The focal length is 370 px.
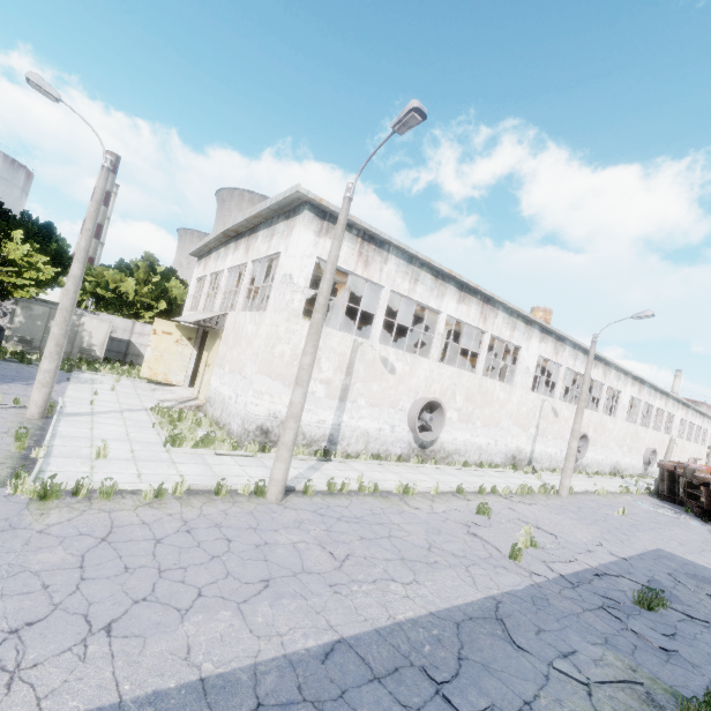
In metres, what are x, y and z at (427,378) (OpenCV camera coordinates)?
(3.77, 1.15, 19.24)

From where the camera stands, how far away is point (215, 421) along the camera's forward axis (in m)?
17.2

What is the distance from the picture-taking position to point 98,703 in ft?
12.3

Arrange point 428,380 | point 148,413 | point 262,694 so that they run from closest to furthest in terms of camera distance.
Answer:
point 262,694, point 148,413, point 428,380

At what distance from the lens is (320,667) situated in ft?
15.8

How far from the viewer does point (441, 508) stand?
1249 cm

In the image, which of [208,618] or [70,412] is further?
[70,412]

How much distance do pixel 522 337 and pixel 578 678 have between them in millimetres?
20655

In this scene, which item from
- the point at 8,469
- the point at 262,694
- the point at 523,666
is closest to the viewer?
the point at 262,694

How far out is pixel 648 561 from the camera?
12287mm

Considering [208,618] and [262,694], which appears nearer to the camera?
[262,694]

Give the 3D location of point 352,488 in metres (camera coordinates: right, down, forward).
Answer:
(-0.09, 4.42, 12.32)

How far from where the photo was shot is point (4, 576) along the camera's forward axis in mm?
5111

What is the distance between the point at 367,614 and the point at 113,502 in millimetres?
5657

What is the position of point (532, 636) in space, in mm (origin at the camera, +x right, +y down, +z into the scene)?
(3136, 4965, 6542)

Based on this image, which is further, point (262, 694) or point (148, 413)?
point (148, 413)

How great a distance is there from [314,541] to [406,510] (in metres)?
4.35

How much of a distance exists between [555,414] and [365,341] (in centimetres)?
1883

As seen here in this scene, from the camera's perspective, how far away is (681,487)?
1016 inches

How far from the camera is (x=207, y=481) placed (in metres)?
10.1

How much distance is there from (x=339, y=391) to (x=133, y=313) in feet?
81.4

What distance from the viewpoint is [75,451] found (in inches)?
395

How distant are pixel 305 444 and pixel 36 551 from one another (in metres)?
10.1
